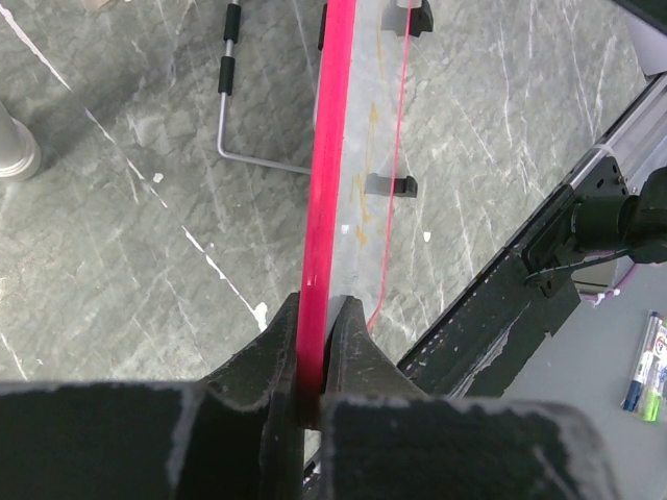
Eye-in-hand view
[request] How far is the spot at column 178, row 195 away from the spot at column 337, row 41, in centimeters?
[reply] The distance is about 26 cm.
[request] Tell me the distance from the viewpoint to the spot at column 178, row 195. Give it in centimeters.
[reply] It's 33 cm away.
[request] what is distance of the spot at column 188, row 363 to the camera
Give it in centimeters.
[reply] It's 33 cm away.
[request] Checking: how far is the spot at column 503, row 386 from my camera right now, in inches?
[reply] About 19 in.
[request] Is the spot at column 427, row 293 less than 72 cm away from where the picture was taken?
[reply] Yes
